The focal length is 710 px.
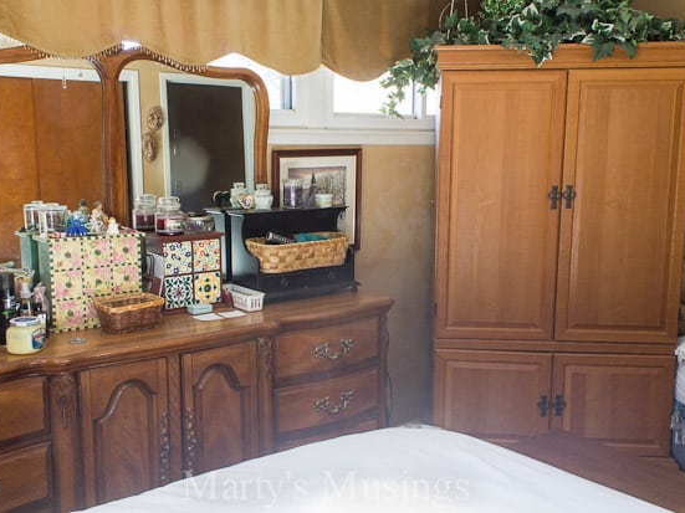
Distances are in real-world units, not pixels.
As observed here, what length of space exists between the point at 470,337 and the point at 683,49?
1.35 m

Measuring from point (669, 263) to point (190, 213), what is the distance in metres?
1.87

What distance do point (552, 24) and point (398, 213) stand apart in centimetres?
109

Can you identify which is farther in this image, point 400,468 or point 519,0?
point 519,0

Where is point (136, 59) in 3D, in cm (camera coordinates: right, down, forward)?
(-71, -68, 245)

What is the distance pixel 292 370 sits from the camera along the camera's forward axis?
2.47 meters

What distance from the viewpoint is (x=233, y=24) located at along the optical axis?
2.64 meters

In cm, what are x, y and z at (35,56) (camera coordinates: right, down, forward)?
(-98, -64, 226)

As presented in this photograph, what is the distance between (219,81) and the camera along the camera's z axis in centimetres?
268

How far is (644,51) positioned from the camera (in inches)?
106

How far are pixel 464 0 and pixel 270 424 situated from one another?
6.77 ft

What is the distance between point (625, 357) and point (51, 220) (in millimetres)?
2220

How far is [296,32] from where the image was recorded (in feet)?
9.31

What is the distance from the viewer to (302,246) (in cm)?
264

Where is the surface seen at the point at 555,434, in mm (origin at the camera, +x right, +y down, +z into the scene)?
(685, 573, 2314)

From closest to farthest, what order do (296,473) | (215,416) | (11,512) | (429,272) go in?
(296,473), (11,512), (215,416), (429,272)

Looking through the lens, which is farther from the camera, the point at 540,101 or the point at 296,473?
the point at 540,101

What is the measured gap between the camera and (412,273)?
3.47 m

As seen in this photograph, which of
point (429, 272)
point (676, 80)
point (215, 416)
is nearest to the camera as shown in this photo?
point (215, 416)

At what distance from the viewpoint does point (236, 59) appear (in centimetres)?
273

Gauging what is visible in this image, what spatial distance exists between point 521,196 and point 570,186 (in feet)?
0.61

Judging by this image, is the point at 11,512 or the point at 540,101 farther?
the point at 540,101

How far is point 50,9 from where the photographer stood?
2252 mm
